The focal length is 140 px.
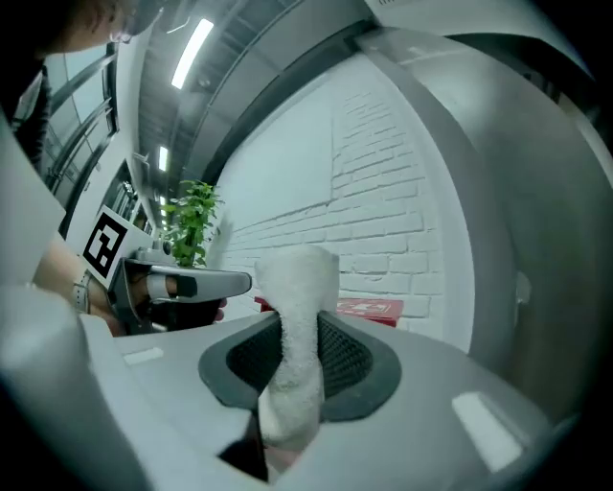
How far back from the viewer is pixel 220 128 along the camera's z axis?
209.2 centimetres

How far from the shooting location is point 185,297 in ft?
0.35

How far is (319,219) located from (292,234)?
170 millimetres

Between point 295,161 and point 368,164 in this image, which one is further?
point 295,161

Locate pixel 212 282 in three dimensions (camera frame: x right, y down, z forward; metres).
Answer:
(-0.093, 0.043, 0.128)

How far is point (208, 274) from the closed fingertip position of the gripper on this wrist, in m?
0.09

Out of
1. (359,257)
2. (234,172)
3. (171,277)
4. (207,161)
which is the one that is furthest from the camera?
(207,161)

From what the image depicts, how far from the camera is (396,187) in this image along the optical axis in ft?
1.48

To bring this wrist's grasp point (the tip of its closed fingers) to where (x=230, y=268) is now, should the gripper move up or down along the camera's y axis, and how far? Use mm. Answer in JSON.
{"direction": "down", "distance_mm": 195}

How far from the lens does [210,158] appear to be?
107.49 inches

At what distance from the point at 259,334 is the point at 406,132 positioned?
30.81 inches

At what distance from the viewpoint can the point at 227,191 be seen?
6.253 ft

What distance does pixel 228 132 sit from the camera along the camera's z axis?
2.21m

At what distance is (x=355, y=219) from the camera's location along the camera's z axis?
530 mm

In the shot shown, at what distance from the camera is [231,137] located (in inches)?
91.92

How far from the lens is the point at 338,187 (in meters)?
0.62

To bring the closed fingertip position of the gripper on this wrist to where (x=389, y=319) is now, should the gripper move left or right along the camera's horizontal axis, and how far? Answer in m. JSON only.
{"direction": "right", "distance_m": 0.138}

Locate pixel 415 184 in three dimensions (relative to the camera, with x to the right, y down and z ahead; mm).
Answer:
(377, -187, 407)

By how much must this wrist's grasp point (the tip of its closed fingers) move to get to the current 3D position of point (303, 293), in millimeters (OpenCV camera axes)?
(6, -16, -12)

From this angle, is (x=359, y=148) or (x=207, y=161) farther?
(x=207, y=161)

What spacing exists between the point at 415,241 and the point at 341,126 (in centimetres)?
77.8

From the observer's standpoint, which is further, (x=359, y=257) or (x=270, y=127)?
(x=270, y=127)

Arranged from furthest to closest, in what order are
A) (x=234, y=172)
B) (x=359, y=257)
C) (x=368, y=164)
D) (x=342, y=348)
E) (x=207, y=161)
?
(x=207, y=161) > (x=234, y=172) > (x=368, y=164) > (x=359, y=257) > (x=342, y=348)

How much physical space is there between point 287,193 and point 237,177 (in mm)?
1348

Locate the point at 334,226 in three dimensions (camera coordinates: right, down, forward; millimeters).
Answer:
(122, -51, 582)

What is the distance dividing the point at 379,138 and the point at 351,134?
0.18 meters

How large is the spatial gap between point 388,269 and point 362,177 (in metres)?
0.38
